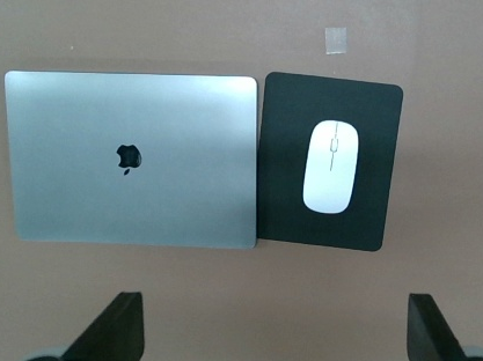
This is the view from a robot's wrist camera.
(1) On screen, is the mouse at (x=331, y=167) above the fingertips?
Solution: yes
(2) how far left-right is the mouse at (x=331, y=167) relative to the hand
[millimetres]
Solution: right: 42 millimeters
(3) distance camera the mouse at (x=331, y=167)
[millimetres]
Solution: 542 millimeters
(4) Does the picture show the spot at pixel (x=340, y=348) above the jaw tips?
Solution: no
